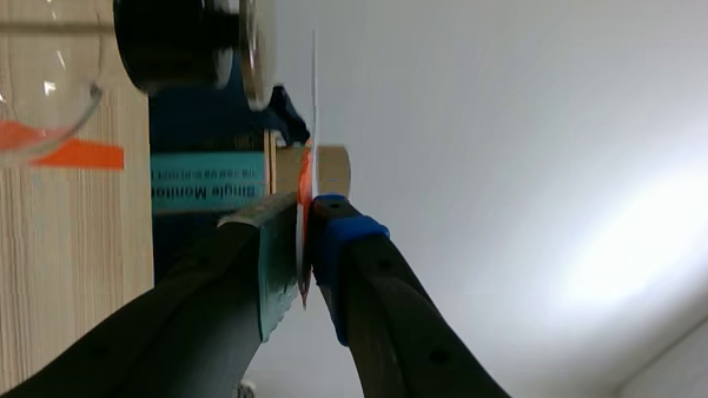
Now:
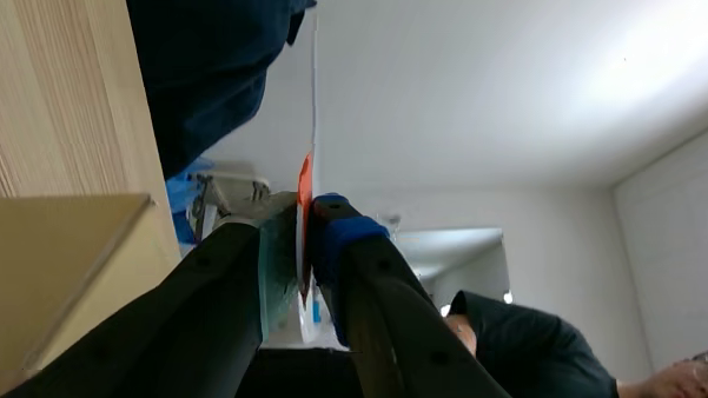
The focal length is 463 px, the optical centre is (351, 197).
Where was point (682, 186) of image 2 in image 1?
[688, 389]
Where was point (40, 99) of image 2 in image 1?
[70, 319]
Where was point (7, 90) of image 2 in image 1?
[48, 313]
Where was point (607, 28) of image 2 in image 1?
[575, 236]
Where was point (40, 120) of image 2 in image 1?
[66, 338]
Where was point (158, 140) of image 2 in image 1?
hidden
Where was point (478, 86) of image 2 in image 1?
[465, 288]
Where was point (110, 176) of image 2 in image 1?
hidden
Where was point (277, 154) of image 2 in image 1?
[266, 356]
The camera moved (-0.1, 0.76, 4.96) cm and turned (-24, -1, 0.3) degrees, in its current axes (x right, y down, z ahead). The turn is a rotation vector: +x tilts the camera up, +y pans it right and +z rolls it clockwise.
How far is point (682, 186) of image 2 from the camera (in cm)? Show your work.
Match in image 1: (688, 389)
Lens distortion: small
Without the rotation = (688, 389) rotated by (24, 1, -0.3) degrees = (675, 184)
Parallax in x = 675 − 682 = -7 px, too small to triangulate
Depth by eye ≈ 197.4 cm
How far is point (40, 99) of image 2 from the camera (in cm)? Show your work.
Match in image 1: (70, 319)
Lens distortion: small
Without the rotation = (70, 319) rotated by (24, 1, -0.3) degrees = (87, 123)
Parallax in x = 87 − 40 = 47 px
Pixels from centre = 87 − 351 = -264 px
Depth = (focal length × move right − pixels from centre × move ahead) ÷ parallax = (463 × (-0.1) − (-264) × 4.96) ÷ 47 = (-46.3 − (-1309.44)) ÷ 47 = 1263.14 ÷ 47 = 26.9 cm
